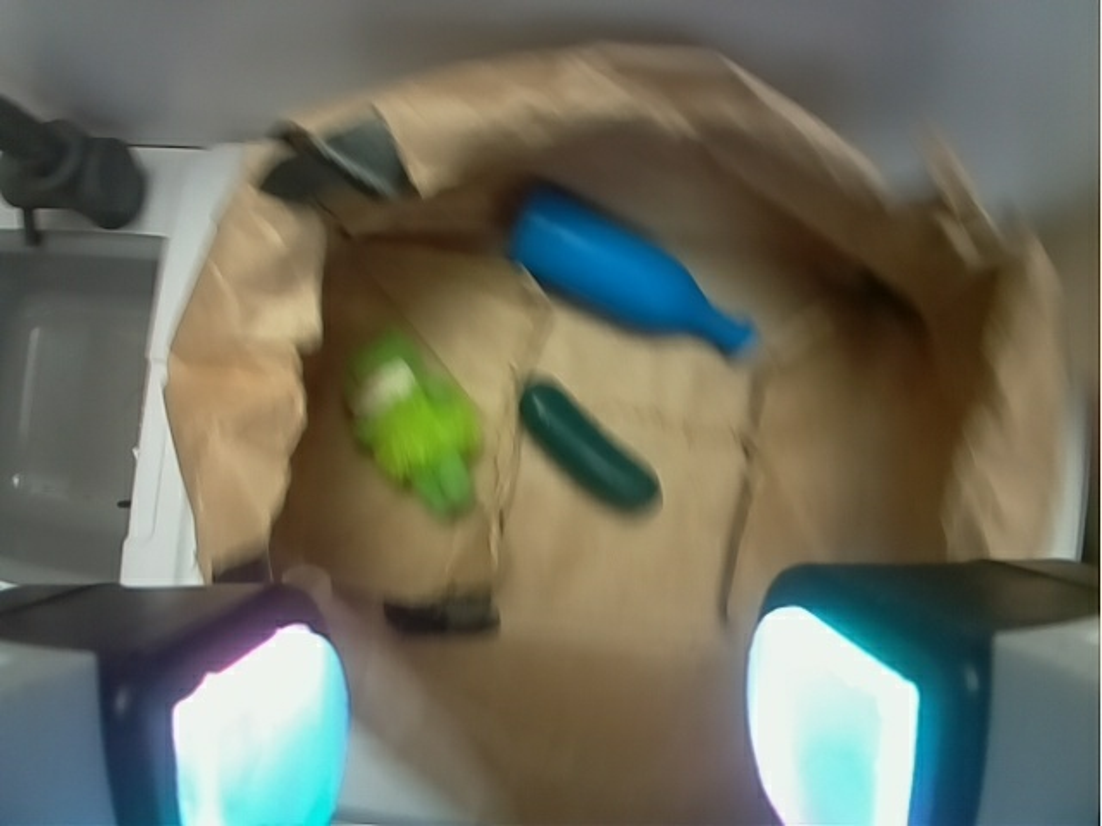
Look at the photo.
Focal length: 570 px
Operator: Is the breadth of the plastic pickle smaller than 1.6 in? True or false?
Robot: True.
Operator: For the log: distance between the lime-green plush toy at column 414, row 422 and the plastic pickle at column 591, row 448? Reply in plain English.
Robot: Best guess: 2.9 in.
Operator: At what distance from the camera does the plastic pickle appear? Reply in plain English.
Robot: 9.4 in, roughly.
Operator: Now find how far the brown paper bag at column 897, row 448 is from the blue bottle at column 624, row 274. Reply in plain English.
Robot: About 5.6 in, straight-line.
